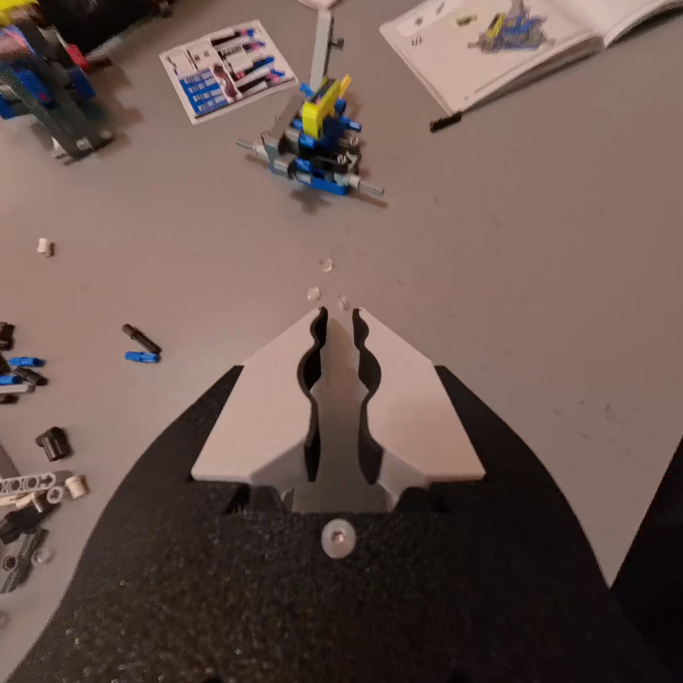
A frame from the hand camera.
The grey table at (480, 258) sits 7 in from the camera.
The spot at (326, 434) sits 6 in from the camera.
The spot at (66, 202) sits 7 in from the camera.
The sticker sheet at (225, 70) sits 9 in from the camera.
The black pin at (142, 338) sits 6 in from the camera.
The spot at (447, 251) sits 7 in from the camera.
